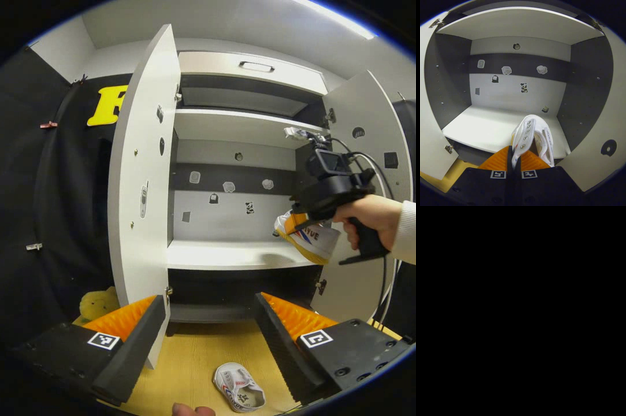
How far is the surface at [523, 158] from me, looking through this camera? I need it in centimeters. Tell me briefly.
9.5 cm, roughly.
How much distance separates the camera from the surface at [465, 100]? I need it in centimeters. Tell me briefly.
41.6 cm, roughly.
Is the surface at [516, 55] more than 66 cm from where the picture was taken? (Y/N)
N.
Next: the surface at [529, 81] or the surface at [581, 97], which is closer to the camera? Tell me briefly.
The surface at [581, 97], I think.
